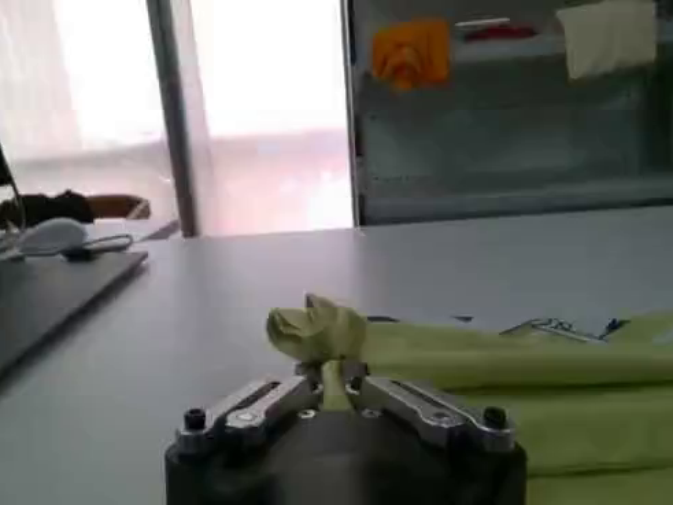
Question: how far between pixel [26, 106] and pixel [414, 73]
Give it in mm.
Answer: 1606 millimetres

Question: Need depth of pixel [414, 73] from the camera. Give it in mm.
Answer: 1095 millimetres

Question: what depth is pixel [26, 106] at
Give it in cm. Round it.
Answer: 176 centimetres

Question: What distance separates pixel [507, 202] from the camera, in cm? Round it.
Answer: 117 centimetres

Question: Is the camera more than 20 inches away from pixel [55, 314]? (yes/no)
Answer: no

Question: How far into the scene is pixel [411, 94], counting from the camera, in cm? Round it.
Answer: 147 centimetres

